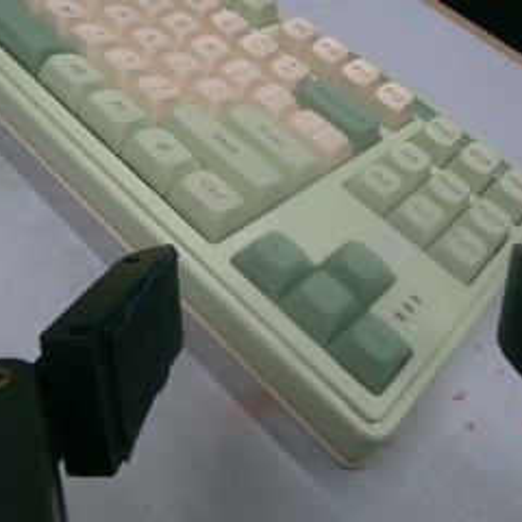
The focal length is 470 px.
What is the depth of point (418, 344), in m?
0.141
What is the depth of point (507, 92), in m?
0.353
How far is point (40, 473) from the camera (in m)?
0.050
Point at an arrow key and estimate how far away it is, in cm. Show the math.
Pixel: (322, 294)
Opposite edges: (300, 285), (342, 326)
Span in the image = √((342 - 300)² + (326 - 285)²) = 59 px
Physical span ≈ 1.6 cm
Distance from the camera = focal length × physical span / span in the image = 470 × 1.6 / 59 = 12.7 cm
